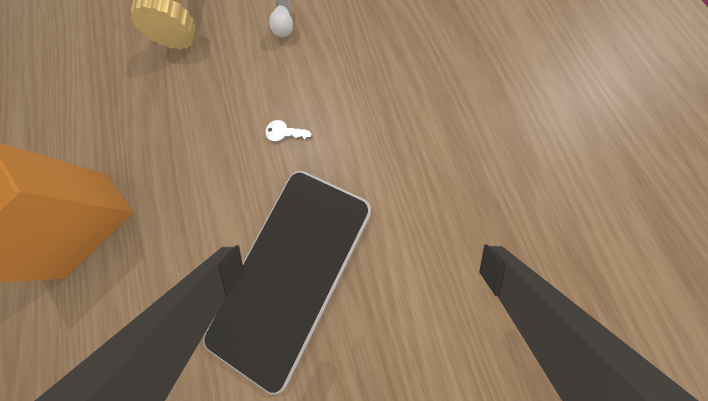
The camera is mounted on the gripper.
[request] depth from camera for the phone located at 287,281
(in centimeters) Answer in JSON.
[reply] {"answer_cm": 20.0}
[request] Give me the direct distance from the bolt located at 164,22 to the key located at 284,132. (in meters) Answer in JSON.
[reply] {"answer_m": 0.150}
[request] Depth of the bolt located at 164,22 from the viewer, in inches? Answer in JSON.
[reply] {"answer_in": 9.5}
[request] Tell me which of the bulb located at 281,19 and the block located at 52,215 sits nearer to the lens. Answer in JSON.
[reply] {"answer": "block"}
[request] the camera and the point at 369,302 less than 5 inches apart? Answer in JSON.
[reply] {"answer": false}
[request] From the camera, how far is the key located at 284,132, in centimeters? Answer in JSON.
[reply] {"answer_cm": 23.2}
